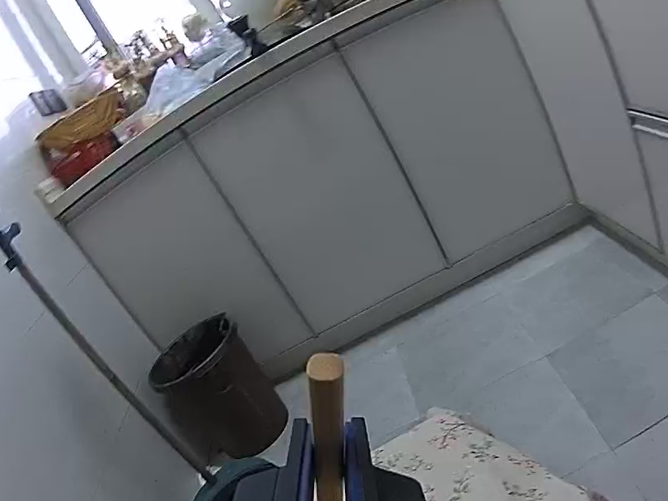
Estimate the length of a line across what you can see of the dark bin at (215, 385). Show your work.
Real span ≈ 24.3 cm
Edge pixels: (177, 420), (260, 368)
Apparent span = √((260 - 177)² + (420 - 368)²) = 98 px
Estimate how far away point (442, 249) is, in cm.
127.9
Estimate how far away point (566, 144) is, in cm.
110.3
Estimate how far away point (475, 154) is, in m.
1.159
